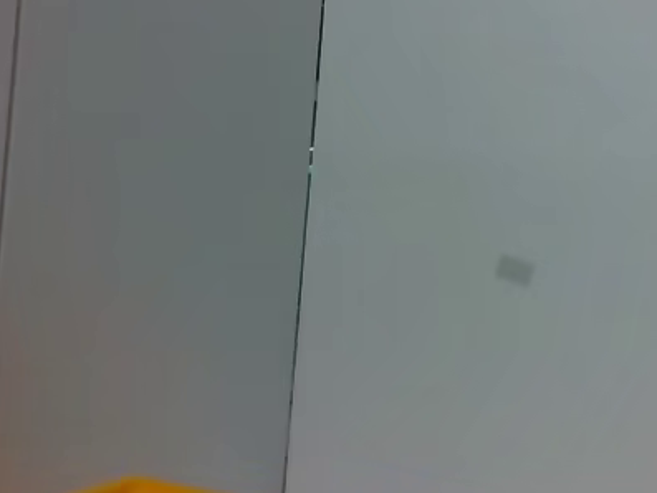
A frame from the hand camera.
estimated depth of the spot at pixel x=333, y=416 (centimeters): 93
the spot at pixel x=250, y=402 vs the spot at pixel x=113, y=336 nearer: spot at pixel x=113, y=336
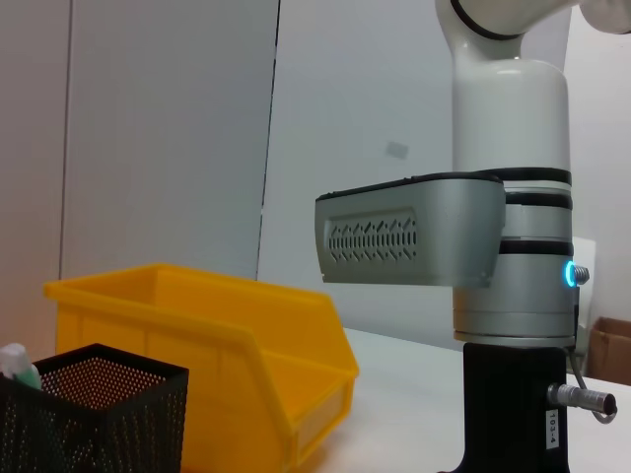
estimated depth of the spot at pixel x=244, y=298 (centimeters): 54
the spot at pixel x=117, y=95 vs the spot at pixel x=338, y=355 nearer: spot at pixel x=338, y=355
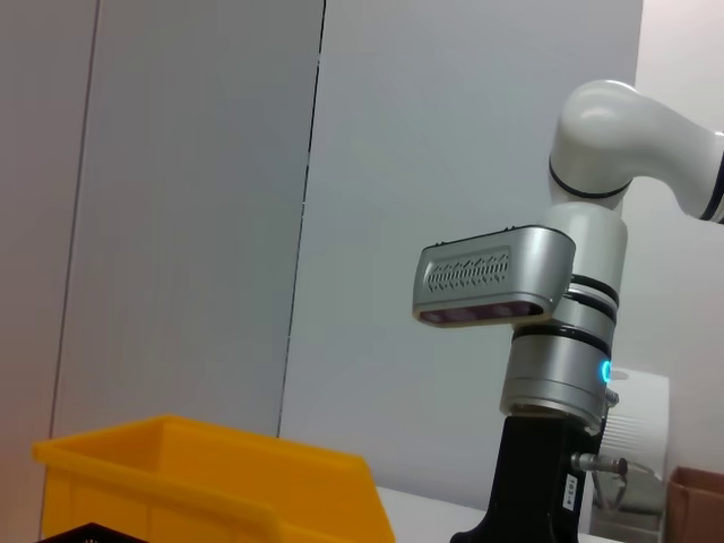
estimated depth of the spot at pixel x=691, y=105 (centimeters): 256
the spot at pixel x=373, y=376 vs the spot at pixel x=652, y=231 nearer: spot at pixel x=373, y=376
